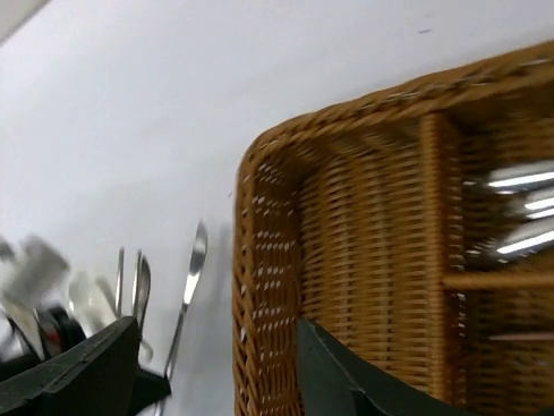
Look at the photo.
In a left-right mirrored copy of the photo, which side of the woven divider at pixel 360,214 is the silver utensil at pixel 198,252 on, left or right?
Right
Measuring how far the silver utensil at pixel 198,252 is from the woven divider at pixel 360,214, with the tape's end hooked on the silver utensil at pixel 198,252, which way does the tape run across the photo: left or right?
Right
